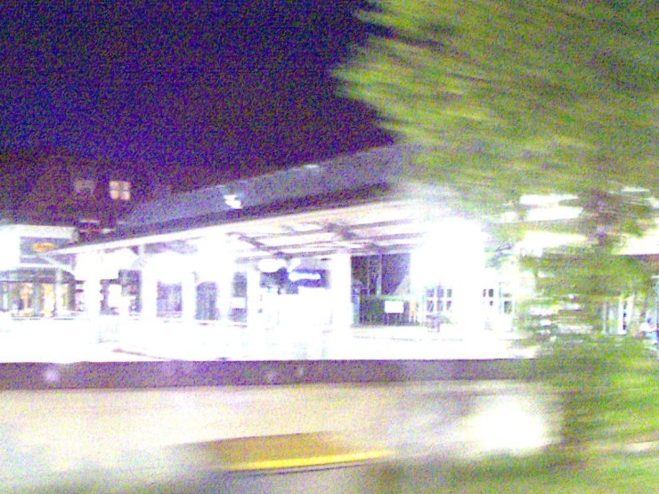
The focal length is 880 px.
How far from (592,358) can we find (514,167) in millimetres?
1897

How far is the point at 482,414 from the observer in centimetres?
863

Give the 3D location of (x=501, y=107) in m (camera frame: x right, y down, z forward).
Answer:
(1.31, -1.04, 7.26)

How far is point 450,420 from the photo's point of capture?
27.5 ft

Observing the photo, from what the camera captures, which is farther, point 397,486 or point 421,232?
point 397,486

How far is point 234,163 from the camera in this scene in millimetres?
72730

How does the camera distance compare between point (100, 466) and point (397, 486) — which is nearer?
point (100, 466)

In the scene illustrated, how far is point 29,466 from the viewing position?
5967mm

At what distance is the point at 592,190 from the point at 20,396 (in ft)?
16.3

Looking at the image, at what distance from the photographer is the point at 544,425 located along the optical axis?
7.76 m

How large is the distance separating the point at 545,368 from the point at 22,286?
209 ft

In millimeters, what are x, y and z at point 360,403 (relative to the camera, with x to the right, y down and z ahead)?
(256, 1329, 7762)

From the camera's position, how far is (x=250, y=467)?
505 cm

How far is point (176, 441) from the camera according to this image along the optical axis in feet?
21.9

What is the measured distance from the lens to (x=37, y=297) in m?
56.4

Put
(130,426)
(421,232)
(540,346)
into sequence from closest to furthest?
(421,232) → (130,426) → (540,346)

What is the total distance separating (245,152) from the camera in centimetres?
7253

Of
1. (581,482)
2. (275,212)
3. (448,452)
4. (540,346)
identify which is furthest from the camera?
(275,212)

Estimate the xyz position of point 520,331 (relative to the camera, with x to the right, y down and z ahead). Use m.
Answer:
(1.65, 0.73, 8.05)

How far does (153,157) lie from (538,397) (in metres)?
59.3

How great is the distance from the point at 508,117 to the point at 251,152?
66206 millimetres

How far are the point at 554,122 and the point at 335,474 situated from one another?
322 centimetres

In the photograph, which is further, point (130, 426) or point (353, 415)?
point (353, 415)
